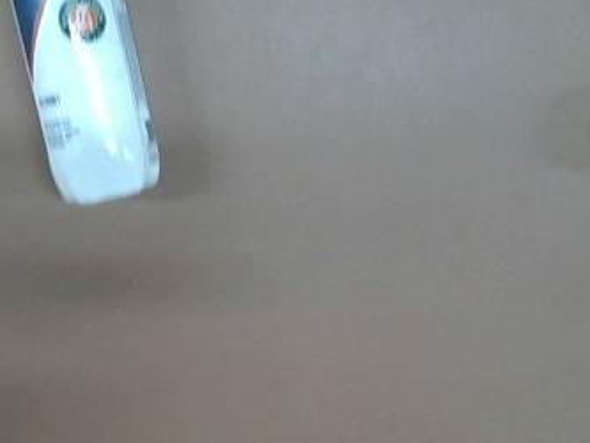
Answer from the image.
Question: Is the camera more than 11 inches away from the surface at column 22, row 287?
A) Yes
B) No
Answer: A)

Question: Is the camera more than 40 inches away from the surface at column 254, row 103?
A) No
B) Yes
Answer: A)

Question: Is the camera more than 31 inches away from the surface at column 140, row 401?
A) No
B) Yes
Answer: A)

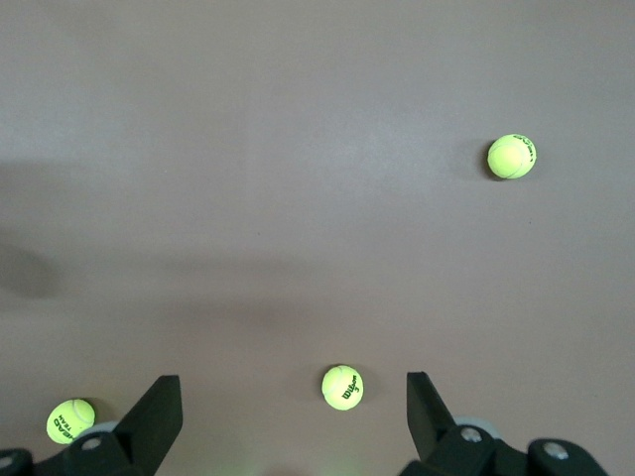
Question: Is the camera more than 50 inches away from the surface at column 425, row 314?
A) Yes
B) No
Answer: B)

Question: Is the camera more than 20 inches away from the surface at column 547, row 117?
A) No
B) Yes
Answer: B)

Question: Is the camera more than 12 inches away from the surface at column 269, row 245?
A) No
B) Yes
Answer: B)

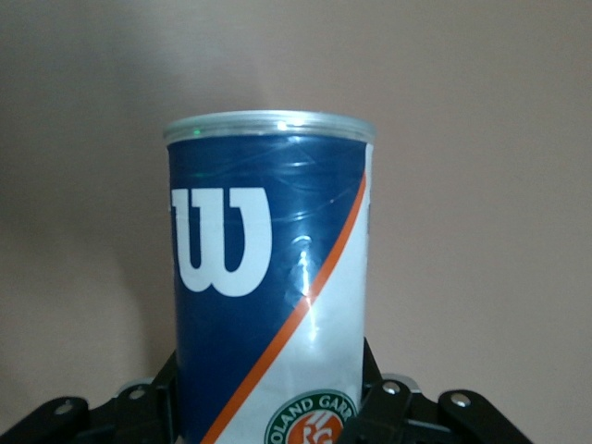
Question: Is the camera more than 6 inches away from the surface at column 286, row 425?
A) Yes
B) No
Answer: B)

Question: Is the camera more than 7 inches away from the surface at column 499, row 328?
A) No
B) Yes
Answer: B)

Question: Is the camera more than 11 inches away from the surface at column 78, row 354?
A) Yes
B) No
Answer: B)

